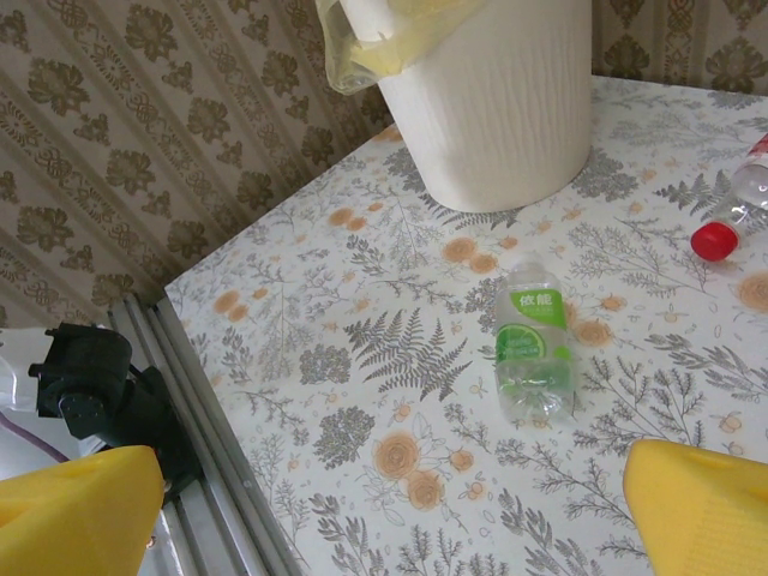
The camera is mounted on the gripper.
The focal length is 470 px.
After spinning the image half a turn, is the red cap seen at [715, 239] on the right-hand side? no
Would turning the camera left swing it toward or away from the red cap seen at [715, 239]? away from
